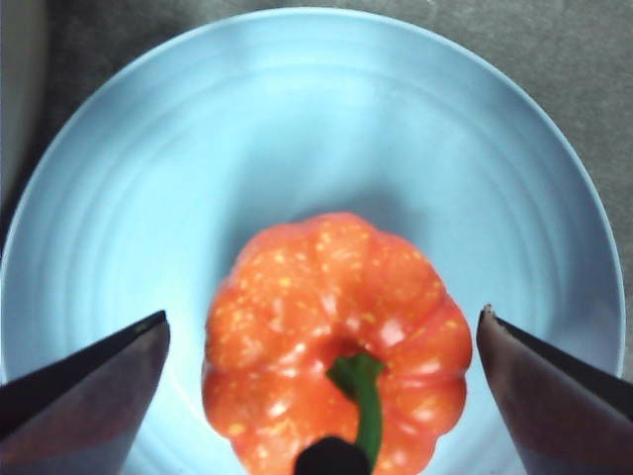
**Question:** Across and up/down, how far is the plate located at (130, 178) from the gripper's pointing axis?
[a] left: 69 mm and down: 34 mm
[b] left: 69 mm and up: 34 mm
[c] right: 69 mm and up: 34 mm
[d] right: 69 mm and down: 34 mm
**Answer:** b

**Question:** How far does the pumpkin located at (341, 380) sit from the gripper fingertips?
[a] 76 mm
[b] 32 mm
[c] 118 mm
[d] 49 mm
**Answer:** b

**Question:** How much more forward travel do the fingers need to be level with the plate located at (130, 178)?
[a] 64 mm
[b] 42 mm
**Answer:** b

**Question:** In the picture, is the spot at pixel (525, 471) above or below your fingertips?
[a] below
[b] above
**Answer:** a

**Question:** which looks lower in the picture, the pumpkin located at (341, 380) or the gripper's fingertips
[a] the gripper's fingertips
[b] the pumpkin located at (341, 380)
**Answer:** b

